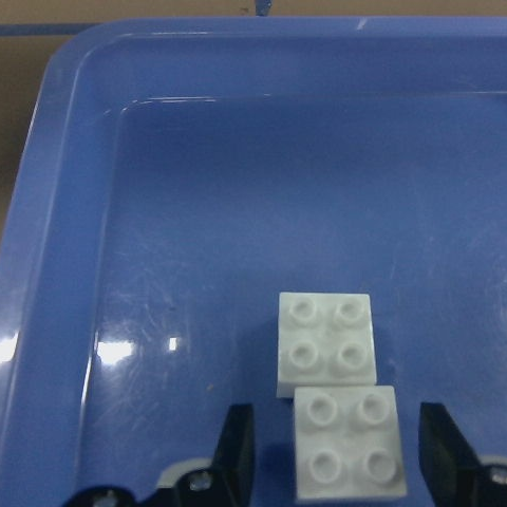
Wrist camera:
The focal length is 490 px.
Q1. Give the pixel coordinates of the blue tray.
A1. (55, 106)

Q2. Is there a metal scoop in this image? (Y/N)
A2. N.

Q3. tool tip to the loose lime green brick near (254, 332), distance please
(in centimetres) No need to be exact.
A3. Not in frame.

